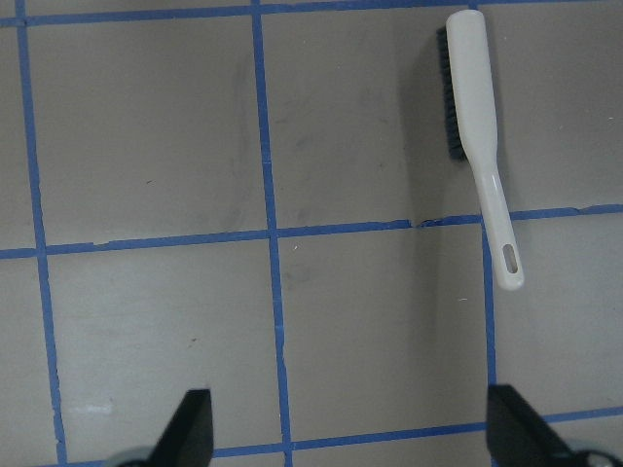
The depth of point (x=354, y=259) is 0.50 metres.
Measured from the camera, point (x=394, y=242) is 0.50 metres away.
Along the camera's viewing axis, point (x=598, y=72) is 0.51 metres out.
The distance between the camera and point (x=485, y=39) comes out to 0.45 metres.
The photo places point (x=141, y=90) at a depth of 0.47 metres.
